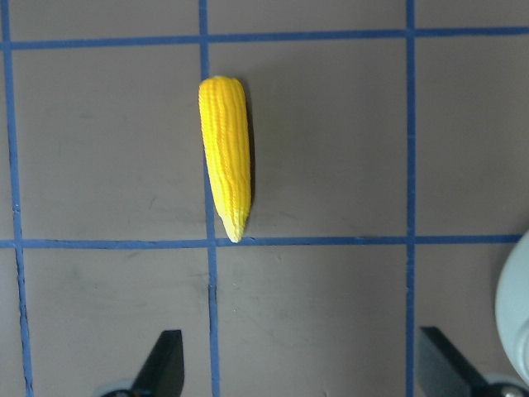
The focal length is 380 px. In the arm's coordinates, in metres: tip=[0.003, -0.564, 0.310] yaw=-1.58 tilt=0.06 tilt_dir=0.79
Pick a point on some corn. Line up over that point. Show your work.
Corn: at (221, 94)
Spot straight below the gripper: (287, 230)
Offset right in the image ≈ -0.070 m
Offset up in the image ≈ 0.154 m
Image right, in the arm's axes = (cos(yaw), sin(yaw)) = (cos(-1.58), sin(-1.58)) = (-0.009, -1.000)
Image up, in the arm's axes = (-sin(yaw), cos(yaw)) = (1.000, -0.009)
Move = offset right × image right + offset up × image up = -0.070 × (-0.009, -1.000) + 0.154 × (1.000, -0.009) = (0.155, 0.069) m
New position = tip + move = (0.003, -0.564) + (0.155, 0.069) = (0.158, -0.495) m
Length of the move = √(0.155² + 0.069²) = 0.170 m
Lined up to begin with (within 0.02 m)? 0.170 ≥ 0.02, so no
